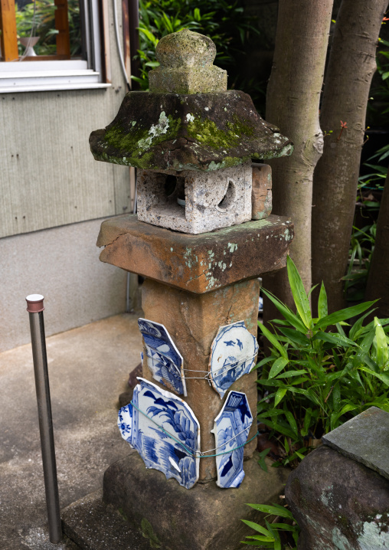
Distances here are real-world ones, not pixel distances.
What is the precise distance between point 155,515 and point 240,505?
13.3 inches

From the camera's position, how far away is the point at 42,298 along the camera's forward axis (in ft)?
6.28

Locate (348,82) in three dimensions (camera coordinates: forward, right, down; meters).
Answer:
(2.69, 0.77, -0.97)

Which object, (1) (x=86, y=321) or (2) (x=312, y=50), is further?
(1) (x=86, y=321)

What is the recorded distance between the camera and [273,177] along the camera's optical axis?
2.55 meters

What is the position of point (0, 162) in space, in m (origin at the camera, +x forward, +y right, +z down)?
(3.46, -1.26, -0.73)

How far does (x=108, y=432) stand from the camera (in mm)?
2984

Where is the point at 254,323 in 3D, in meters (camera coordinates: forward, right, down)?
(2.18, 0.25, 0.20)

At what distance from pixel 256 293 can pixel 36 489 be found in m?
1.43

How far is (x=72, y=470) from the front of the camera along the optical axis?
8.77 feet

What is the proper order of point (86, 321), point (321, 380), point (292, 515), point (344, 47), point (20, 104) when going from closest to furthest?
point (292, 515) → point (321, 380) → point (344, 47) → point (20, 104) → point (86, 321)

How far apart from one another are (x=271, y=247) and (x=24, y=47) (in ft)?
8.77

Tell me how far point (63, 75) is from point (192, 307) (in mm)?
2402

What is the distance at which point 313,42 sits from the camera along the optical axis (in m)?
2.33

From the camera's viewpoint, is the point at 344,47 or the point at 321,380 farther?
the point at 344,47

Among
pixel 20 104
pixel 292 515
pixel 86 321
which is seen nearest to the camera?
pixel 292 515

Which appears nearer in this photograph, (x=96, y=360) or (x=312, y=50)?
(x=312, y=50)

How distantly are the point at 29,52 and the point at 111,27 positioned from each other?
60cm

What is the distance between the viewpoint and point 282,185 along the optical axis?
2.53m

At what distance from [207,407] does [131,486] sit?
1.68ft

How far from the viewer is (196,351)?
2.00 m

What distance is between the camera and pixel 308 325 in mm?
2273

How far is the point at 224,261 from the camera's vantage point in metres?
1.84
